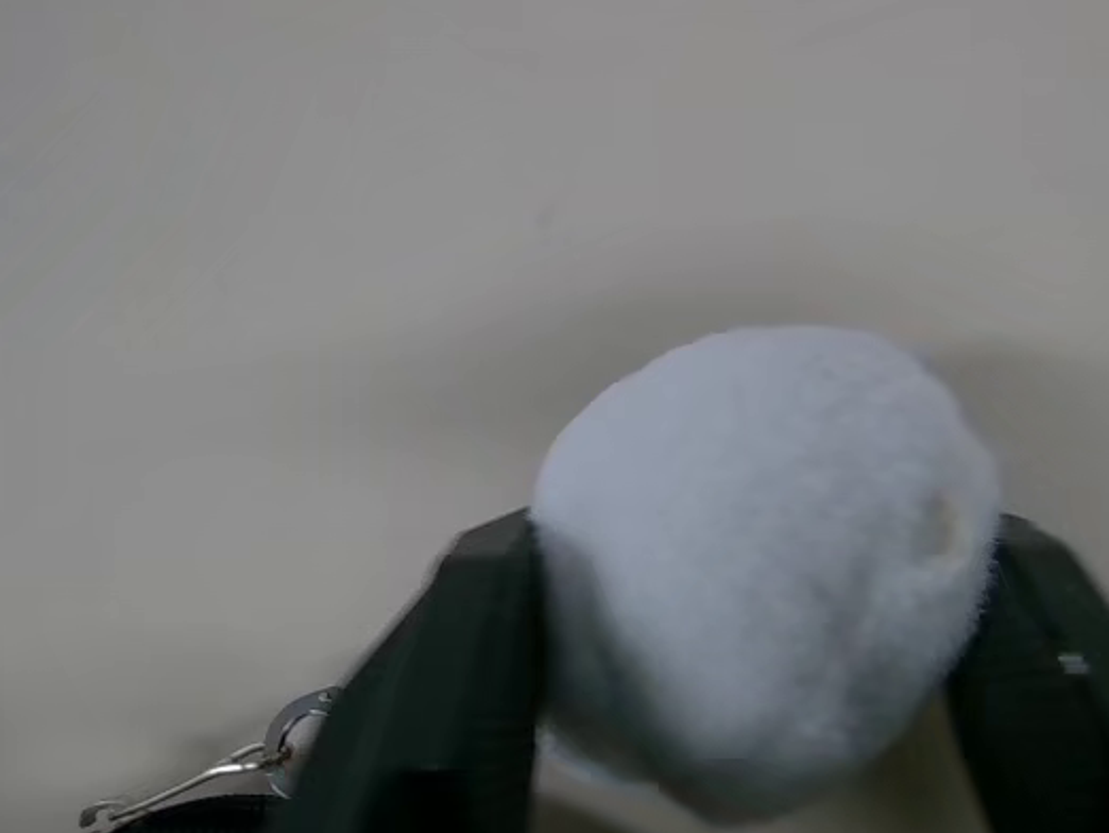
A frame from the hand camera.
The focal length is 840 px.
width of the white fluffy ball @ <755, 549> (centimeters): 4.2
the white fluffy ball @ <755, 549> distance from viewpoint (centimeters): 7.2
